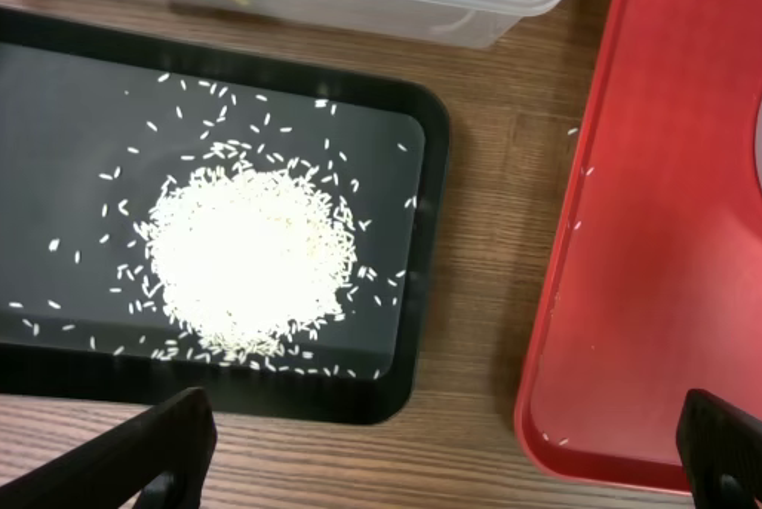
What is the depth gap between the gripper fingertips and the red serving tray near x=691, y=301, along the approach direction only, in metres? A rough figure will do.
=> 0.21 m
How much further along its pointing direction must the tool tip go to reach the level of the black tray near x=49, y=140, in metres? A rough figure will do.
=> 0.19 m
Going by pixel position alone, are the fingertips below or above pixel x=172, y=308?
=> below
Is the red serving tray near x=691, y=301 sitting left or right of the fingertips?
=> right
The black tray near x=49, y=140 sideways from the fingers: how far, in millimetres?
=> 219 mm to the left
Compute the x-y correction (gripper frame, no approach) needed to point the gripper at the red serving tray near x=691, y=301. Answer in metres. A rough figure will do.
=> 0.17 m to the right; 0.11 m down
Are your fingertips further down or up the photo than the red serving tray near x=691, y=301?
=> down
